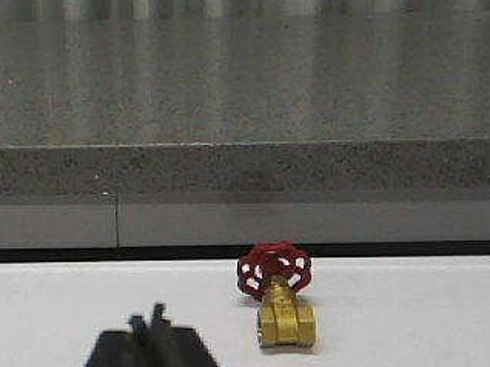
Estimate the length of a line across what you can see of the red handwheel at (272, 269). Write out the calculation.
Physical span ≈ 5.0 cm
Edges: (238, 274), (310, 265)
Apparent span = √((310 - 238)² + (274 - 265)²) = 73 px
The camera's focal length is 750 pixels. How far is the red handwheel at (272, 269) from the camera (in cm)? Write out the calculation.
Depth = focal length × physical span / apparent span = 750 × 5.0 / 73 = 51.4 cm
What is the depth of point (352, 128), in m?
0.58
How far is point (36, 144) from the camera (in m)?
0.57
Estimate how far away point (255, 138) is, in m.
0.57
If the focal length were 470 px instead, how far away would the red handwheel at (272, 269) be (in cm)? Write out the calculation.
Depth = focal length × physical span / apparent span = 470 × 5.0 / 73 = 32.2 cm
